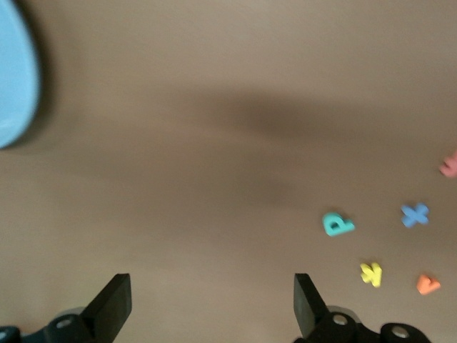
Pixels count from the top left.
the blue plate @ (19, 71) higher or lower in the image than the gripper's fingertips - higher
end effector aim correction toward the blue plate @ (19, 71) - left: 18.7 centimeters, up: 14.9 centimeters
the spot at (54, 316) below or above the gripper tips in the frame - below
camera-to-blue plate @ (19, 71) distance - 25.6 centimeters
